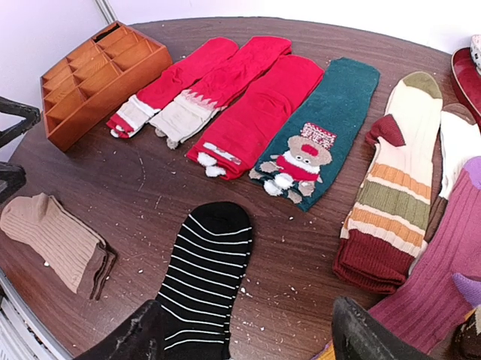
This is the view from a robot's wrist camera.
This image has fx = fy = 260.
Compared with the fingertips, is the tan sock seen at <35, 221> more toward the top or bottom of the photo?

top

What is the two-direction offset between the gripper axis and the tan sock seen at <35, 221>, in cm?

33.9 centimetres to the left / 10.2 centimetres down

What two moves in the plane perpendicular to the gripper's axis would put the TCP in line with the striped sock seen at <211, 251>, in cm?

3.6 centimetres to the left / 8.8 centimetres down

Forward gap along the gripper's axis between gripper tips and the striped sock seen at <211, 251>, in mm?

146 millimetres

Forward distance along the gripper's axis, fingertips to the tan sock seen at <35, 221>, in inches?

7.8 inches

